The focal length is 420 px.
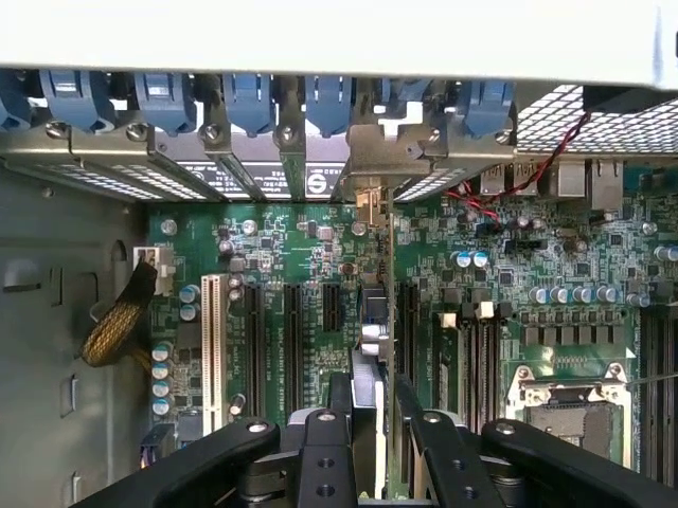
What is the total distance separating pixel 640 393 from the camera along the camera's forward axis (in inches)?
9.46

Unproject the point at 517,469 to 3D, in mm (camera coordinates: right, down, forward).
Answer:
(41, 49, 95)

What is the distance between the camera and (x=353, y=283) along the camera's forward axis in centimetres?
22.5

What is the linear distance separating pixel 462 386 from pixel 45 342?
0.638ft

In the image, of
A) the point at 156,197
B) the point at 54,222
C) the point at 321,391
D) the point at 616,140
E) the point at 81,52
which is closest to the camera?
the point at 81,52

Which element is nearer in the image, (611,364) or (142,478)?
(142,478)

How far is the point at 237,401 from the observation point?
0.714 feet

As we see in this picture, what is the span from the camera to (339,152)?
0.12 metres

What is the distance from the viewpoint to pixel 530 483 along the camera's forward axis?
0.10 m

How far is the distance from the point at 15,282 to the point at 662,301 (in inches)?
12.15

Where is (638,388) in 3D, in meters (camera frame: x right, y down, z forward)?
(0.175, 0.076, 0.241)

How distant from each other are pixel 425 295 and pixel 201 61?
0.18 meters

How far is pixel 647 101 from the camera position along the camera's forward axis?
0.311ft

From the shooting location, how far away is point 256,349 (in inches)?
8.51

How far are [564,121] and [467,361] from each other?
0.435ft

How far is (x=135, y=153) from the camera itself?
4.40 inches

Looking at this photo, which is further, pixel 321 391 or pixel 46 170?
pixel 321 391
